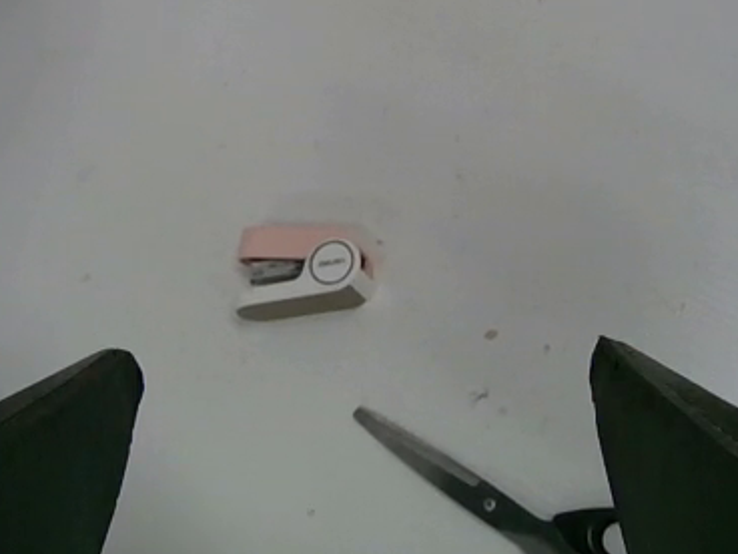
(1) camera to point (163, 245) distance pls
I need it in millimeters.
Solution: It's roughly 415 millimeters from the lens.
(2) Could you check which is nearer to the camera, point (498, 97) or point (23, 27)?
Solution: point (498, 97)
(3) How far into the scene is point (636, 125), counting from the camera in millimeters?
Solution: It's about 352 millimeters away.
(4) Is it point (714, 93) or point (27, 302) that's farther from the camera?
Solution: Point (27, 302).
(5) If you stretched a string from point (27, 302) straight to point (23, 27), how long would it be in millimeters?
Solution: About 192 millimeters apart.
